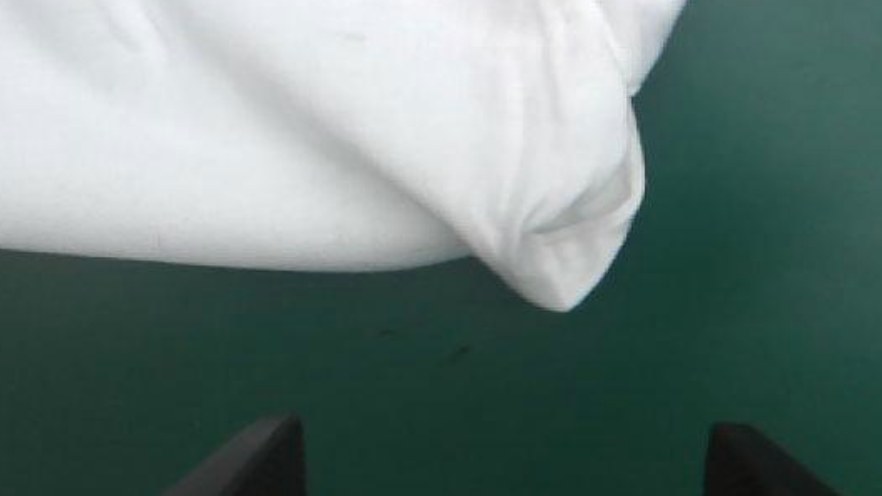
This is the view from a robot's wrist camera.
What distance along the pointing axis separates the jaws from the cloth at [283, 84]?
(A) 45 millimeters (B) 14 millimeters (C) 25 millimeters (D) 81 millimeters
(D)
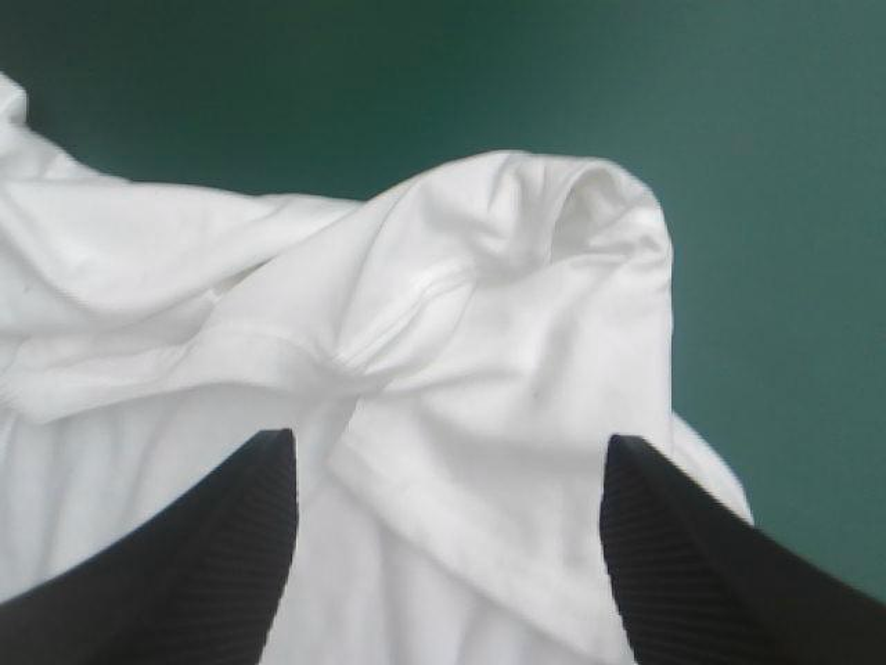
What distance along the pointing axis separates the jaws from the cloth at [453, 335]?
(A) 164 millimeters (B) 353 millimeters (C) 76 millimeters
(A)
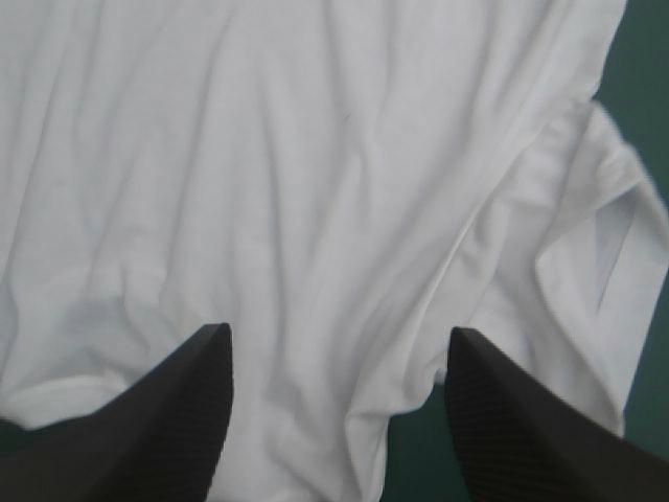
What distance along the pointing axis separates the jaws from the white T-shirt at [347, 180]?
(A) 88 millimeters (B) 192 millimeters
(B)
